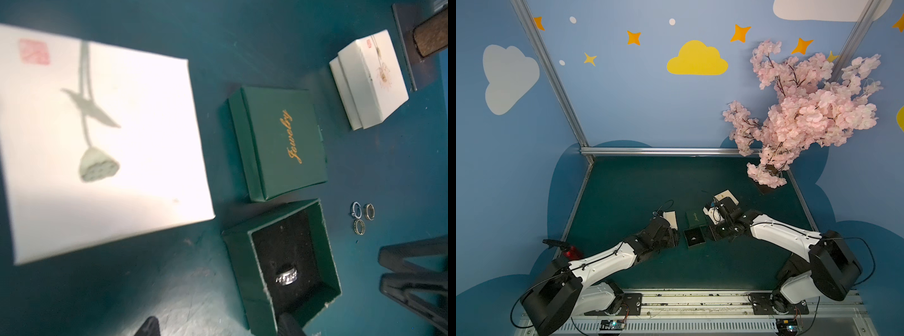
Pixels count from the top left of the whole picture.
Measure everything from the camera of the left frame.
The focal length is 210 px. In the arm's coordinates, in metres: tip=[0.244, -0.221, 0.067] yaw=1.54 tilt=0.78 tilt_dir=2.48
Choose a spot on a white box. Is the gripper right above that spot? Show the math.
White box: pixel (90, 140)
Spot straight below the gripper: (177, 284)
Gap right in the picture ≈ -0.055 m
Gap up in the picture ≈ 0.074 m
Picture right, in the arm's axes = (cos(yaw), sin(yaw)) = (cos(1.54), sin(1.54)) = (0.031, 1.000)
Picture up, in the arm's axes = (-sin(yaw), cos(yaw)) = (-1.000, 0.031)
Move = gap right × picture right + gap up × picture up = -0.055 × (0.031, 1.000) + 0.074 × (-1.000, 0.031) = (-0.076, -0.053) m
Target = tip + move = (0.244, -0.221) + (-0.076, -0.053) = (0.168, -0.274) m
Distance to move = √((-0.076)² + (-0.053)²) = 0.093 m
Lined up (within 0.02 m)? 0.093 ≥ 0.02, so no
